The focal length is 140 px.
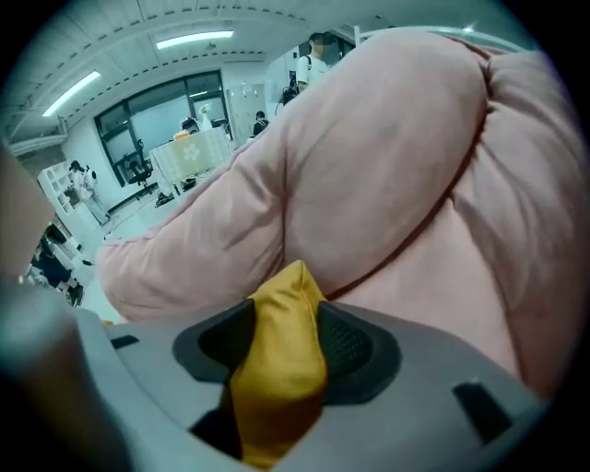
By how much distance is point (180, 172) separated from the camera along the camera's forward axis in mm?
1330

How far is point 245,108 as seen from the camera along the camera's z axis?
8.872 ft

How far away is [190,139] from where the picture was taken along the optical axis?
1198mm

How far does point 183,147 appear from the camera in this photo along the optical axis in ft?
3.92

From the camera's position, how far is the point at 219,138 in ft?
4.65

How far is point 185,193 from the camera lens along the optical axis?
199.9cm

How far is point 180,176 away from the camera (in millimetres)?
1351

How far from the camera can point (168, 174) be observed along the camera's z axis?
123.9 centimetres

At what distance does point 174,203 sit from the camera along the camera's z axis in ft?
5.75
